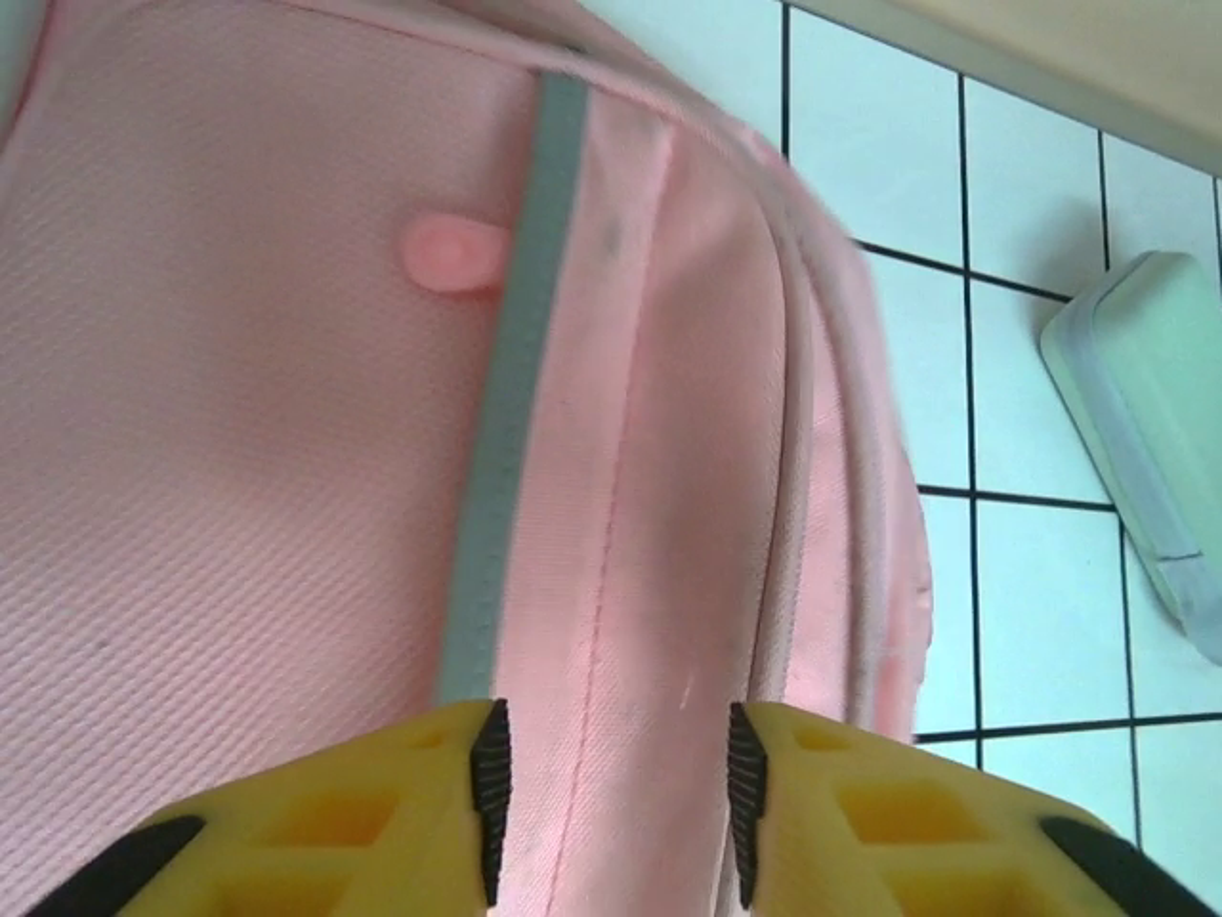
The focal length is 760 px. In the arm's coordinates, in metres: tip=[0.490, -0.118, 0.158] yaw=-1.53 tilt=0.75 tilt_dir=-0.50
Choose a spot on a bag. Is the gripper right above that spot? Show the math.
Bag: pixel (443, 358)
Going straight down, the gripper lands at: (405, 650)
Offset right in the image: about 0.008 m
Offset up in the image: about 0.090 m
Image right, in the arm's axes = (cos(yaw), sin(yaw)) = (cos(-1.53), sin(-1.53)) = (0.041, -0.999)
Image up, in the arm's axes = (-sin(yaw), cos(yaw)) = (0.999, 0.041)
Move = offset right * image right + offset up * image up = 0.008 * (0.041, -0.999) + 0.090 * (0.999, 0.041) = (0.090, -0.004) m
New position = tip + move = (0.490, -0.118) + (0.090, -0.004) = (0.580, -0.122) m
Length of the move = sqrt(0.090^2 + (-0.004)^2) = 0.090 m
Lined up (within 0.02 m)? 0.090 >= 0.02, so no
